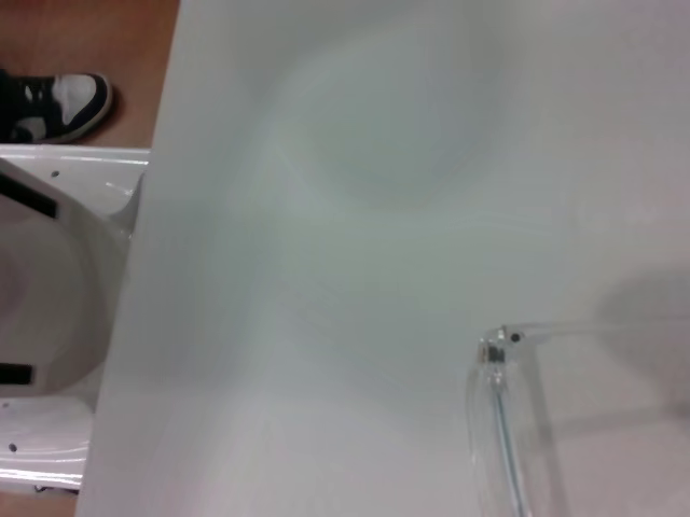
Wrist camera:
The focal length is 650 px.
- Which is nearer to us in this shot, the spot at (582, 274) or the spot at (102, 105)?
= spot at (582, 274)
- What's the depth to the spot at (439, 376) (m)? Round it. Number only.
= 0.22
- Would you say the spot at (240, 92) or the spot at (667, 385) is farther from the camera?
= spot at (240, 92)
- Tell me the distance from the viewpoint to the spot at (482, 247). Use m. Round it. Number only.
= 0.23
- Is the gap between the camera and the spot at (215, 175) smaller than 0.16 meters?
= Nope.
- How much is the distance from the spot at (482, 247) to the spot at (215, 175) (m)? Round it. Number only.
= 0.10
